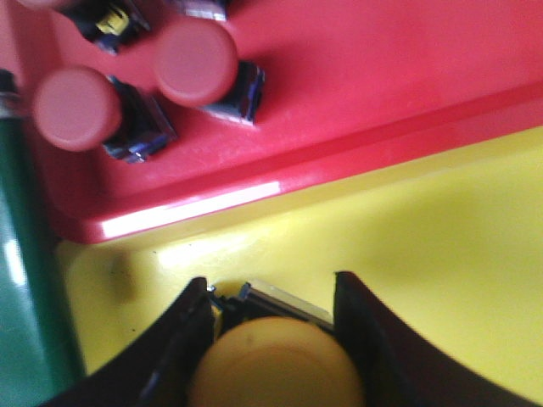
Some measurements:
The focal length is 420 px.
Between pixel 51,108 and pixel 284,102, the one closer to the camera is pixel 51,108.
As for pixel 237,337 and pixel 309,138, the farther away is pixel 309,138.
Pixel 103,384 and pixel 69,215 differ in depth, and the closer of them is pixel 103,384.
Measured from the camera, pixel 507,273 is 0.235 m away.
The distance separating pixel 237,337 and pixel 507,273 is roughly 0.201 m.
